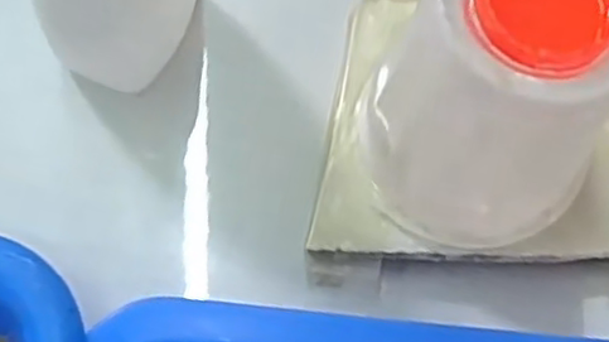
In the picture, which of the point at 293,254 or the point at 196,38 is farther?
the point at 196,38

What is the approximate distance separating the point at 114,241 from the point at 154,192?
0.70 inches

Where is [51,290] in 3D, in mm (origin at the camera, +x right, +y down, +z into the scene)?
(-54, 25, 165)

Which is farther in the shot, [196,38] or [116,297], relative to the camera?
[196,38]

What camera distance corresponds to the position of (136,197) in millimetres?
204

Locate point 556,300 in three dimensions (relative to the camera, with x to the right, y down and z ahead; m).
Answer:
(0.061, 0.032, 0.197)

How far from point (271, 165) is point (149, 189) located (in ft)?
0.106

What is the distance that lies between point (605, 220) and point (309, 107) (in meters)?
0.079

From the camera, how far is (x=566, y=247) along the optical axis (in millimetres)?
193

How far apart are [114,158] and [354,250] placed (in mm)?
67

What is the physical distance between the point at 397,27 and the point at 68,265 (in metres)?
0.104

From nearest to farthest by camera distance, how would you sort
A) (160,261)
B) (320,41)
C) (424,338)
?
(424,338) < (160,261) < (320,41)

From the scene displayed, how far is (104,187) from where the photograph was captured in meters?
0.203

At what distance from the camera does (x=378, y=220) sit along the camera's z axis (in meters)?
0.194

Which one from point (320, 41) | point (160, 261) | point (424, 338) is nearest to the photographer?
point (424, 338)

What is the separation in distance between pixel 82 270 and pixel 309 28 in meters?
0.091

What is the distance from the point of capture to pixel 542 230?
0.193 metres

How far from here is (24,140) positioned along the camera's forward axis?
0.679 feet

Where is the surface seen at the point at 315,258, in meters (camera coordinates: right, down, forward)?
(0.003, 0.021, 0.192)

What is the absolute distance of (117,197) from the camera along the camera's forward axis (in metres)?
0.202

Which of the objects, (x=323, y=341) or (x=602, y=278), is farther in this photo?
(x=602, y=278)

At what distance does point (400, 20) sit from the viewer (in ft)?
0.702

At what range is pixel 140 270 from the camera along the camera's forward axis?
0.633 feet
